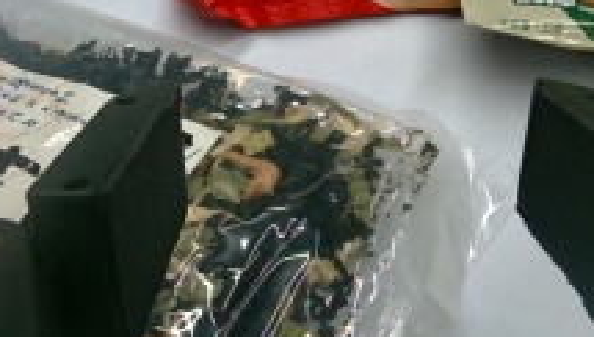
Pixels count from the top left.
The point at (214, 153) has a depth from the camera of 0.179 m.
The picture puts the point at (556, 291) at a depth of 0.178 m.
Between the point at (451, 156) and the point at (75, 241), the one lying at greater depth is the point at (451, 156).
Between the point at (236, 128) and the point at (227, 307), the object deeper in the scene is the point at (236, 128).
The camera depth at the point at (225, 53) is 0.238 m.
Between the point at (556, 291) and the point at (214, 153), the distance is 0.110 m.
